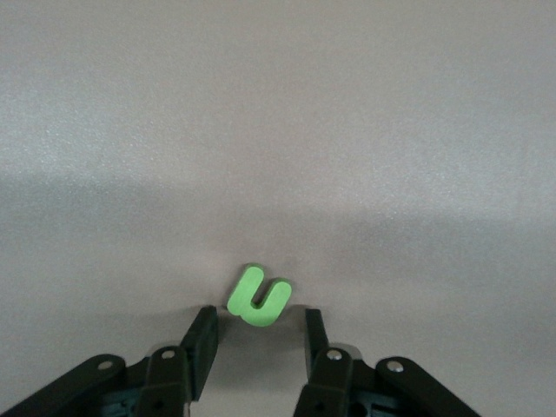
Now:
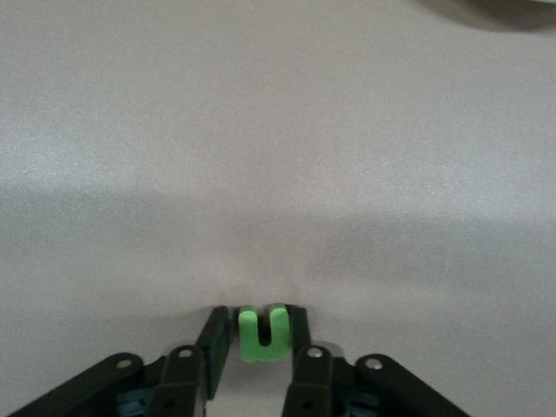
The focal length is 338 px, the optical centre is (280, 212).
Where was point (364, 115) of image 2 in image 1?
[345, 64]
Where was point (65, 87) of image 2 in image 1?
[34, 22]
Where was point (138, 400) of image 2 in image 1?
on the gripper
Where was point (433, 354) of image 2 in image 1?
[408, 312]
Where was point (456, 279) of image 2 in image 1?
[434, 236]
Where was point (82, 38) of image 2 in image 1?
out of view
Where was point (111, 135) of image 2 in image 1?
[83, 76]
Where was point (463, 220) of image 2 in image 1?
[443, 176]
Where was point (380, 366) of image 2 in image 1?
on the gripper
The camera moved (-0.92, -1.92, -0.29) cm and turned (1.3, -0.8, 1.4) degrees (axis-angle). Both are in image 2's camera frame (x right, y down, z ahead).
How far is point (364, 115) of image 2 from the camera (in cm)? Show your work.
Same point in image 1: (345, 64)
Lens distortion: small
Without the rotation = (345, 64) rotated by (-1.3, 0.8, -1.4) degrees = (346, 71)
Parallax in y = 71 - 115 = -44 px
Pixels from centre = 71 - 212 = -141 px
Depth = (focal length × move down - pixels from centre × move ahead) / parallax = (338 × (-1.92) - (-141) × (-0.29)) / (-44) = (-648.96 - 40.89) / (-44) = -689.85 / (-44) = 15.7 cm
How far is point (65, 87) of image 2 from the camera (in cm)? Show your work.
Same point in image 1: (34, 22)
Lens distortion: small
Without the rotation = (34, 22) rotated by (-1.3, 0.8, -1.4) degrees = (40, 40)
Parallax in y = 40 - 87 = -47 px
Pixels from centre = 40 - 212 = -172 px
Depth = (focal length × move down - pixels from centre × move ahead) / parallax = (338 × (-1.92) - (-172) × (-0.29)) / (-47) = (-648.96 - 49.88) / (-47) = -698.84 / (-47) = 14.9 cm
